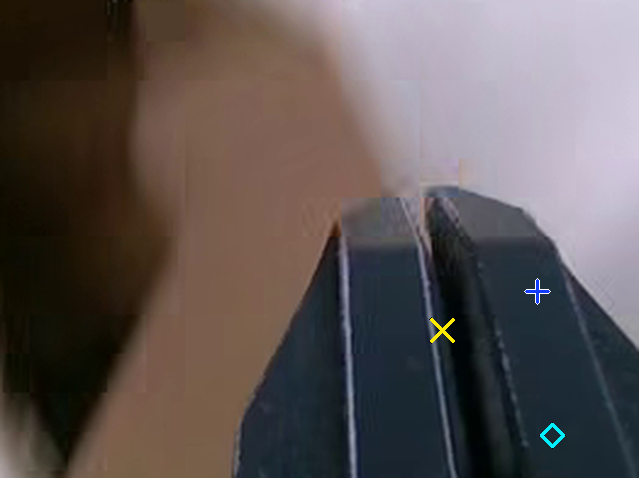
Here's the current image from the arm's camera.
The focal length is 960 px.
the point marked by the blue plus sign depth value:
7 centimetres
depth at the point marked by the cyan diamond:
6 centimetres
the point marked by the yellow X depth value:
7 centimetres
